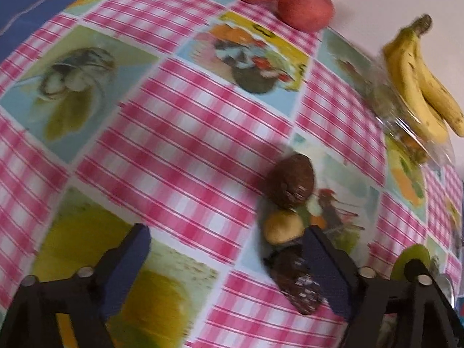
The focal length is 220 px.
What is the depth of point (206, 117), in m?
0.17
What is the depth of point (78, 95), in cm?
14.2
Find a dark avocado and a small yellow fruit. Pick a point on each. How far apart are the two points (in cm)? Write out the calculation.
Dark avocado: at (296, 279), depth ≈ 11.7 cm
Small yellow fruit: at (283, 227), depth ≈ 13.5 cm
Difference in the image plane ≈ 3.0 cm
Depth difference = 13.5 - 11.7 = 1.8 cm
Straight-line distance = √(difference in the image plane² + depth difference²) = √(3.0² + 1.8²) = 3.5 cm
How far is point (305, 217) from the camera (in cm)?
16.2
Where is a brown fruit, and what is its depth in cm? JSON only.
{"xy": [292, 181], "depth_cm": 13.8}
